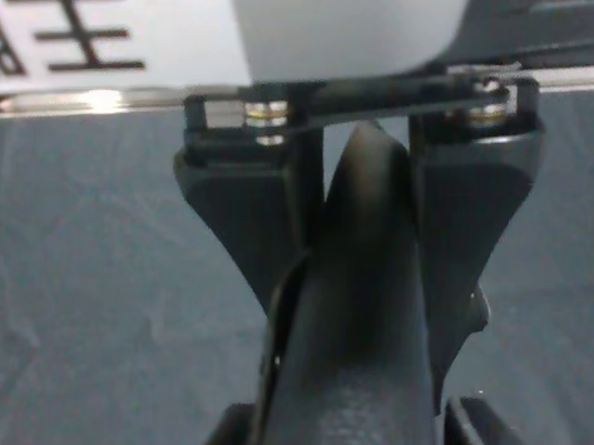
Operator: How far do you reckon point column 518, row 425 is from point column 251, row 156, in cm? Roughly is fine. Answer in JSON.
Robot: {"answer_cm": 27}
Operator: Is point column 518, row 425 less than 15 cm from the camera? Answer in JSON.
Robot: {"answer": false}
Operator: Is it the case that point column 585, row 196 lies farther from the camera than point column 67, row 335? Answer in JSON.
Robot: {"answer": true}
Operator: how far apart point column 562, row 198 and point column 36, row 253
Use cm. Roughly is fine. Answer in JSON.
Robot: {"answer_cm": 29}
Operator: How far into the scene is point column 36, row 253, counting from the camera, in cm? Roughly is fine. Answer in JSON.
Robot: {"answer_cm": 40}
